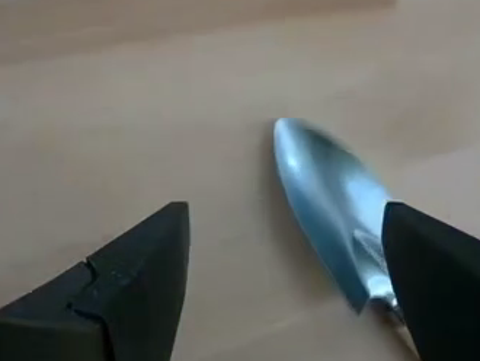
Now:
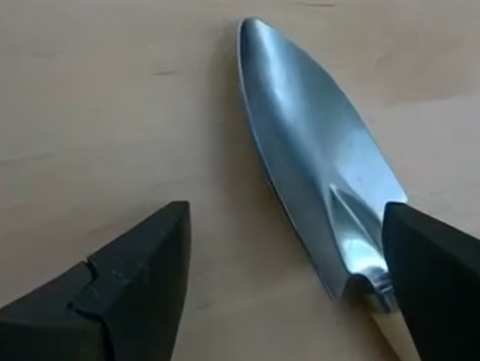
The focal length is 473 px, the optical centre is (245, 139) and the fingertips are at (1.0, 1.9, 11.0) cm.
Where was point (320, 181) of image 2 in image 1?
[344, 230]
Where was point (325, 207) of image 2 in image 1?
[347, 248]
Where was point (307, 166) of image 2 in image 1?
[333, 220]
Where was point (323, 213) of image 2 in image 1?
[347, 252]
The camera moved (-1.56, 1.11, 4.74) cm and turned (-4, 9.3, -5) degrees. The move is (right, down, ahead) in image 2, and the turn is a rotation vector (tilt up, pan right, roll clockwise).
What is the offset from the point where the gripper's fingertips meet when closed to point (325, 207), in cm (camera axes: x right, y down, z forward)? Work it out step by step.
In image 1: (347, 248)
Lens distortion: small
Corrected for the turn = (347, 248) rotated by (4, -9.3, 5) degrees = (260, 217)
Shift in x = 260 - 325 = -65 px
Pixels from centre = 260 - 245 = 15 px
Depth = (focal length * move right - pixels from centre * move ahead) / shift = (473 * (-1.56) - 15 * 4.74) / (-65) = (-737.88 - 71.1) / (-65) = -808.98 / (-65) = 12.4 cm
Right of the camera = (x - centre x) * depth / focal length = (325 - 245) * 12.4 / 473 = 2.1 cm
Down from the camera = (y - centre y) * depth / focal length = (207 - 139) * 12.4 / 473 = 1.8 cm
From the fingertips = (right, down, depth) - fingertips = (2.1, 1.8, 12.4) - (1.0, 1.9, 11.0) = (1.1, -0.1, 1.4) cm
Is that point where the fingertips would close? maybe
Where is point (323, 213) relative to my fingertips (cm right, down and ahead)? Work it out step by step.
In image 1: (347, 252)
Lens distortion: small
Corrected for the turn = (347, 252) rotated by (4, -9.3, 5) degrees = (259, 221)
Shift in x = 259 - 323 = -64 px
Pixels from centre = 259 - 245 = 14 px
Depth = (focal length * move right - pixels from centre * move ahead) / shift = (473 * (-1.56) - 14 * 4.74) / (-64) = (-737.88 - 66.36) / (-64) = -804.24 / (-64) = 12.6 cm
Right of the camera = (x - centre x) * depth / focal length = (323 - 245) * 12.6 / 473 = 2.1 cm
Down from the camera = (y - centre y) * depth / focal length = (213 - 139) * 12.6 / 473 = 2.0 cm
From the fingertips = (right, down, depth) - fingertips = (2.1, 2.0, 12.6) - (1.0, 1.9, 11.0) = (1.1, 0.1, 1.6) cm
Is that point where the fingertips would close? no
